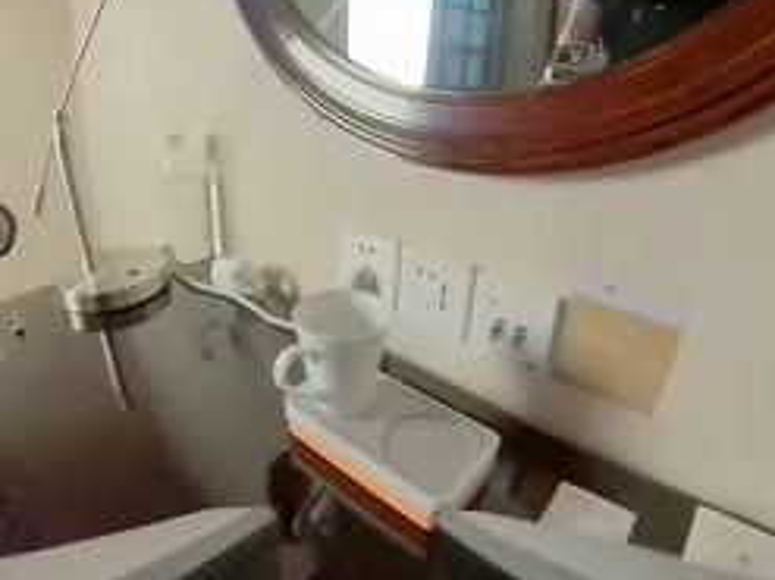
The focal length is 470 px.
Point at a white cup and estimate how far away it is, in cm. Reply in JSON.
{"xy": [334, 358], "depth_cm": 37.5}
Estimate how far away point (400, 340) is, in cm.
57.3
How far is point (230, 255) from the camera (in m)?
0.804
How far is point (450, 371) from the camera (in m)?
0.530
